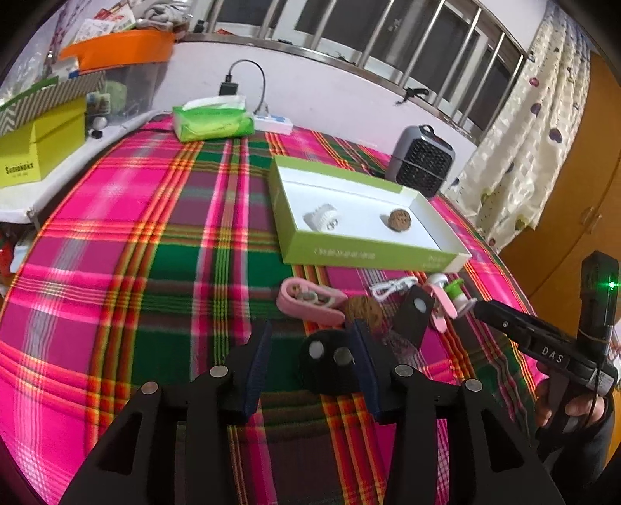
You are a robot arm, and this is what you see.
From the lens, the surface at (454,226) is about forty-one centimetres away.
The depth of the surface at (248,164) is twenty-nine centimetres.
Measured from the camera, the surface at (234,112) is thirty-four centimetres away.
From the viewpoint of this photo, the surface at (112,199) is eighteen centimetres away.
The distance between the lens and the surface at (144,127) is thirty-three centimetres.
